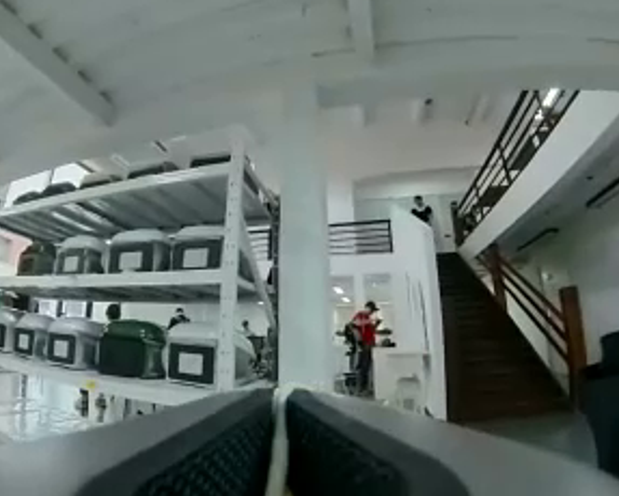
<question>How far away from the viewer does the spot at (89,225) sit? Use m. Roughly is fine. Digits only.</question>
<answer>1.77</answer>
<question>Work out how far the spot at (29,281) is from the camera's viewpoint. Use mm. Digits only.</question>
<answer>1275</answer>
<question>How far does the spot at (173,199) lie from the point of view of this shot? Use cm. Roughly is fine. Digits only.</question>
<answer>149</answer>
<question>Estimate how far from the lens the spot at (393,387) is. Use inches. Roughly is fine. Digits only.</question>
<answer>144</answer>
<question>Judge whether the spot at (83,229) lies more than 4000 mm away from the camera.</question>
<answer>No.</answer>
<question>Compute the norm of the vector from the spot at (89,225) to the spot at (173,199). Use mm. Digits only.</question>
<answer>768</answer>
